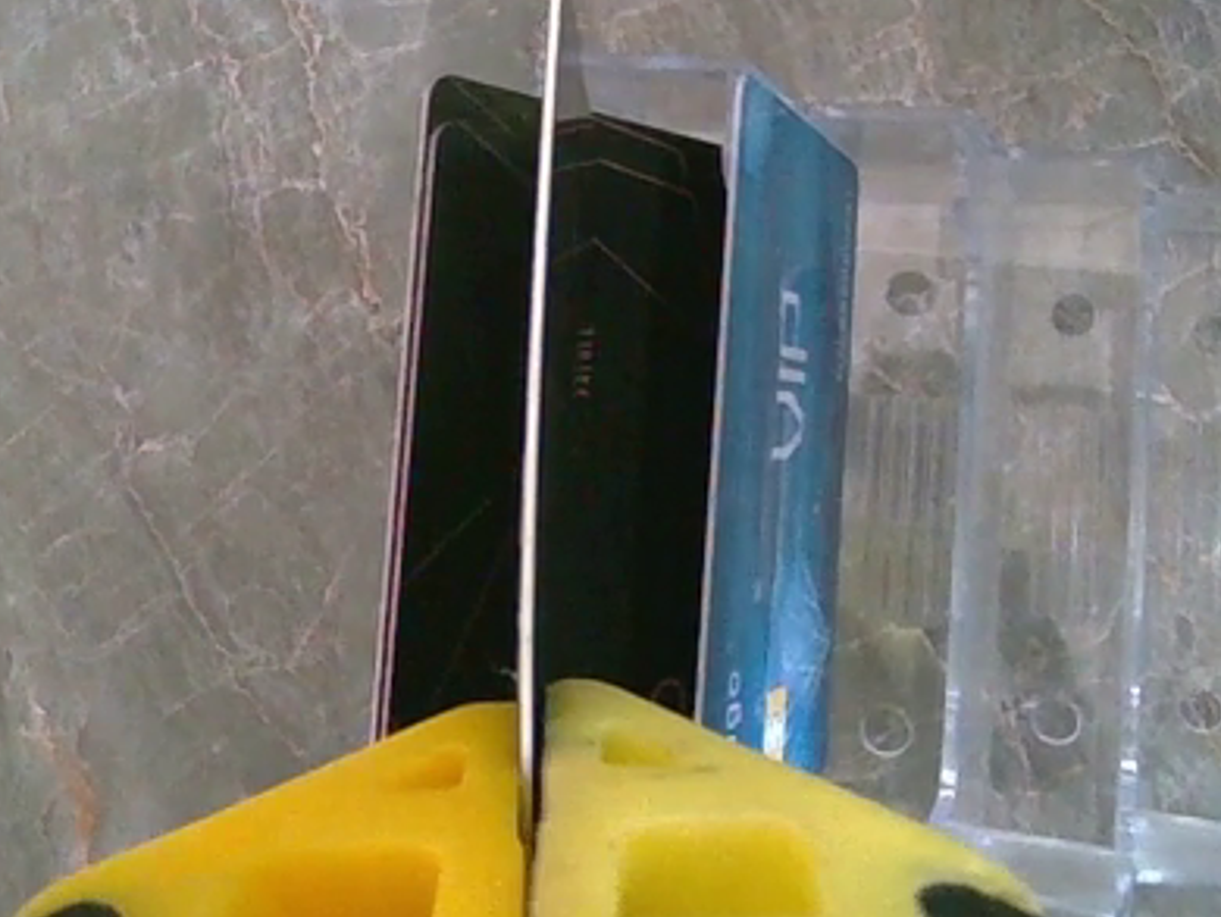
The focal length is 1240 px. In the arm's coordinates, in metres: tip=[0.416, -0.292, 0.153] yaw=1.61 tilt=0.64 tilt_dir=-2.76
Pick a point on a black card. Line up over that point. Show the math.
Black card: at (464, 455)
Going straight down, the gripper lands at: (658, 665)
Offset right in the image ≈ -0.017 m
Offset up in the image ≈ 0.024 m
Image right, in the arm's axes = (cos(yaw), sin(yaw)) = (cos(1.61), sin(1.61)) = (-0.039, 0.999)
Image up, in the arm's axes = (-sin(yaw), cos(yaw)) = (-0.999, -0.039)
Move = offset right * image right + offset up * image up = -0.017 * (-0.039, 0.999) + 0.024 * (-0.999, -0.039) = (-0.023, -0.018) m
New position = tip + move = (0.416, -0.292) + (-0.023, -0.018) = (0.393, -0.310) m
Distance to move = sqrt((-0.023)^2 + (-0.018)^2) = 0.029 m
Lined up before the move (within 0.02 m)? 0.029 >= 0.02, so no
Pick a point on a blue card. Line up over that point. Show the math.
Blue card: at (774, 455)
Going straight down, the gripper lands at: (658, 665)
Offset right in the image ≈ 0.014 m
Offset up in the image ≈ 0.023 m
Image right, in the arm's axes = (cos(yaw), sin(yaw)) = (cos(1.61), sin(1.61)) = (-0.039, 0.999)
Image up, in the arm's axes = (-sin(yaw), cos(yaw)) = (-0.999, -0.039)
Move = offset right * image right + offset up * image up = 0.014 * (-0.039, 0.999) + 0.023 * (-0.999, -0.039) = (-0.024, 0.013) m
New position = tip + move = (0.416, -0.292) + (-0.024, 0.013) = (0.392, -0.279) m
Distance to move = sqrt((-0.024)^2 + 0.013^2) = 0.027 m
Lined up before the move (within 0.02 m)? 0.027 >= 0.02, so no
